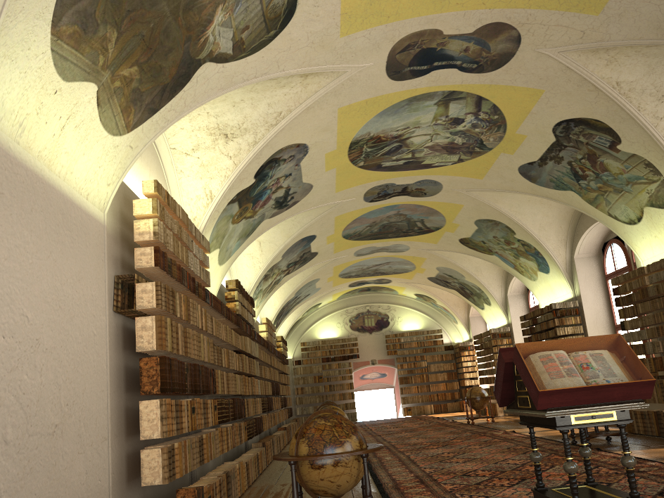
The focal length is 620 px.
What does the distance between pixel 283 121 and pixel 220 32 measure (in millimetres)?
3749

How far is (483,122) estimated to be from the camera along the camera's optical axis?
1445cm

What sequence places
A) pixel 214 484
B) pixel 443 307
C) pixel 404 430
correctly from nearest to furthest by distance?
pixel 214 484 → pixel 404 430 → pixel 443 307

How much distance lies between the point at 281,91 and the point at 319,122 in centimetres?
172

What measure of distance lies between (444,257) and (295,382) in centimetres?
1367

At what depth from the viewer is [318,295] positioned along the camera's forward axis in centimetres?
3446

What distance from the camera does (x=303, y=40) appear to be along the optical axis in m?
9.72

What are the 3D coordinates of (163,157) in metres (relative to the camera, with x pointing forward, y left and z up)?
(11.98, 3.23, 1.76)

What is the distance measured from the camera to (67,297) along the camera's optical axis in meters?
6.68

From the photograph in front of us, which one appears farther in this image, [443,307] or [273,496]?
[443,307]

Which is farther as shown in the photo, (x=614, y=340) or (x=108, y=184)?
(x=108, y=184)

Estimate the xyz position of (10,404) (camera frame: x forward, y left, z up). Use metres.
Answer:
(5.26, 2.73, -1.32)

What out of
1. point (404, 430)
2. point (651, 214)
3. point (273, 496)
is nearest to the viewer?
point (273, 496)

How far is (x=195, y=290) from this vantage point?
35.8ft

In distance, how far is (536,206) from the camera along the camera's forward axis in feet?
64.1

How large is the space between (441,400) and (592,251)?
17.9m

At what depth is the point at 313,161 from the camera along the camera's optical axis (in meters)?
14.7

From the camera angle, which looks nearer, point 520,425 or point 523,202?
point 523,202

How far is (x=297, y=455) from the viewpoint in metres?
6.79

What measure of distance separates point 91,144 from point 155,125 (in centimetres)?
145

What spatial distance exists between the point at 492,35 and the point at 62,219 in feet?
26.0

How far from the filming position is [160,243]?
8.78 meters

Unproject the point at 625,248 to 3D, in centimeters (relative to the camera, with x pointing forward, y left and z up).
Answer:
(1885, -887, 1)
